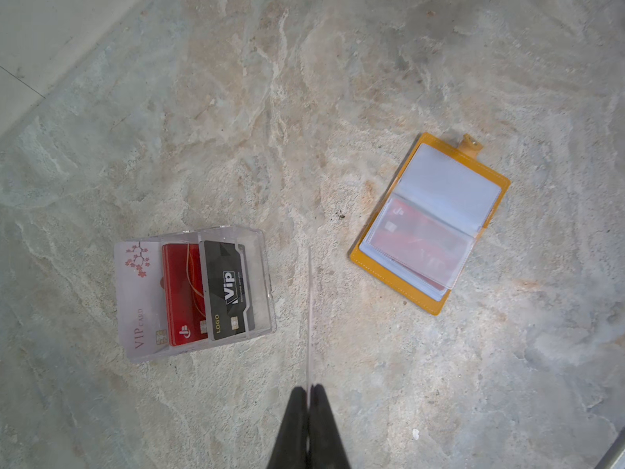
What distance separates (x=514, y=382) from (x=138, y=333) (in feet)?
1.161

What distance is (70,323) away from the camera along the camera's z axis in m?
0.289

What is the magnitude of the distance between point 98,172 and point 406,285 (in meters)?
0.387

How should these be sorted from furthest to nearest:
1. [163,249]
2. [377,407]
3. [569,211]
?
1. [569,211]
2. [377,407]
3. [163,249]

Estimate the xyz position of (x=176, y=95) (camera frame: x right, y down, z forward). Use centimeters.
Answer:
(-17.3, -16.4, 33.8)

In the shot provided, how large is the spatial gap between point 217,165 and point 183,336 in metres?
0.184

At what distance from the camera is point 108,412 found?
0.268 m

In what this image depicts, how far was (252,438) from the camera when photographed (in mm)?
256

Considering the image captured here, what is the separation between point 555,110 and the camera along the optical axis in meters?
0.305

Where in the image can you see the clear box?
[266,284]

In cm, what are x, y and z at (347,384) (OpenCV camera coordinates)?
(3.6, 14.4, 26.1)

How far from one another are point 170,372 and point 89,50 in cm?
41.1

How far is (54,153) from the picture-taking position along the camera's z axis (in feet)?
1.094

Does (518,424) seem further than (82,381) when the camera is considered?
No

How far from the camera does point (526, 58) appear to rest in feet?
1.048

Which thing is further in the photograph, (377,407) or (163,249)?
(377,407)

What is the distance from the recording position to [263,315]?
274 millimetres

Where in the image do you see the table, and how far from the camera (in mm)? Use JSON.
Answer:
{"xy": [350, 81], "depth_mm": 328}

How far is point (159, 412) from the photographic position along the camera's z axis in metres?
0.265
